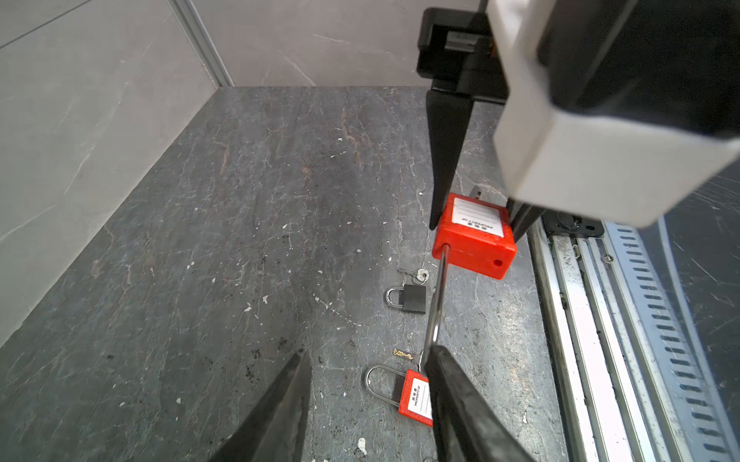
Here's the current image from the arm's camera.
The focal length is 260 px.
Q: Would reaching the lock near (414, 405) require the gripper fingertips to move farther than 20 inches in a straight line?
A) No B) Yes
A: A
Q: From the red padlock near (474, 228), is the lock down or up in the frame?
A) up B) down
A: B
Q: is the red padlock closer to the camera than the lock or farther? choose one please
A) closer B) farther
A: A
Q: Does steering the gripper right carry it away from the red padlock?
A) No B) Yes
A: A
